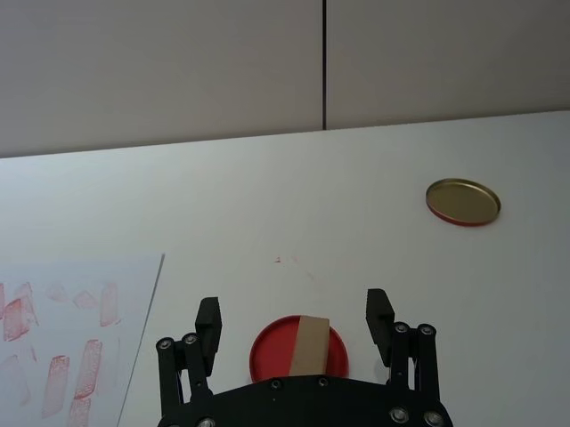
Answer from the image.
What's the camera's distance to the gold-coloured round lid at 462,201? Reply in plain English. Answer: The distance between the lens and the gold-coloured round lid at 462,201 is 33.3 centimetres.
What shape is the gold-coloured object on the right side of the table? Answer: Round, like a shallow disc
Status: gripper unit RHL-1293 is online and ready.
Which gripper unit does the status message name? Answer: RHL-1293
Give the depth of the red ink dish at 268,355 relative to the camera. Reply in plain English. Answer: The photo places the red ink dish at 268,355 at a depth of 23.7 centimetres.
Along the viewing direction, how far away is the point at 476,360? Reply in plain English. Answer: The point at 476,360 appears at a camera distance of 22.8 centimetres.
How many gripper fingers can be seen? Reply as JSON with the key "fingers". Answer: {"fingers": 2}
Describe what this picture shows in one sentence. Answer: A black two-fingered gripper is over a white table with a tan block in a red dish, a gold-coloured lid, and a sheet of paper with red marks.
